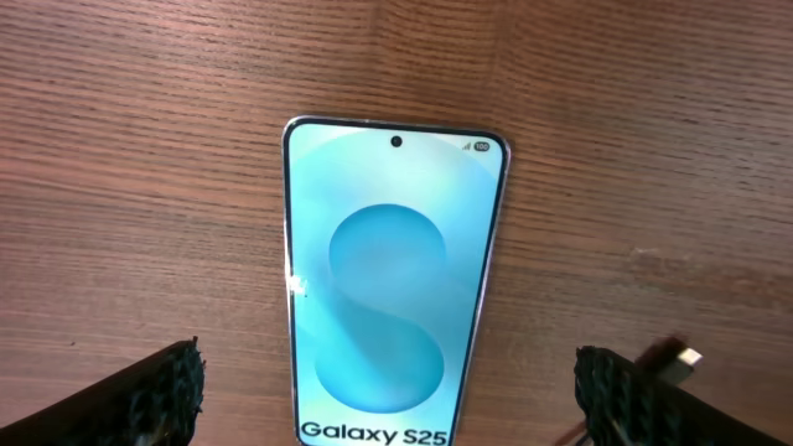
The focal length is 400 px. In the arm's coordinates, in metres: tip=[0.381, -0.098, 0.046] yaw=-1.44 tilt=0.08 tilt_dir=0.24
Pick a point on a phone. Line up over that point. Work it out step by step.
Phone: at (394, 185)
Spot straight below the gripper: (396, 267)
Offset right in the image ~ 0.000 m
Offset up in the image ~ 0.030 m
Image right, in the arm's axes = (cos(yaw), sin(yaw)) = (cos(-1.44), sin(-1.44)) = (0.130, -0.991)
Image up, in the arm's axes = (-sin(yaw), cos(yaw)) = (0.991, 0.130)
Move = offset right * image right + offset up * image up = 0.000 * (0.130, -0.991) + 0.030 * (0.991, 0.130) = (0.030, 0.004) m
New position = tip + move = (0.381, -0.098) + (0.030, 0.004) = (0.411, -0.094) m
Length of the move = sqrt(0.030**2 + 0.004**2) = 0.030 m
Lined up already (within 0.02 m)? 0.030 >= 0.02, so no
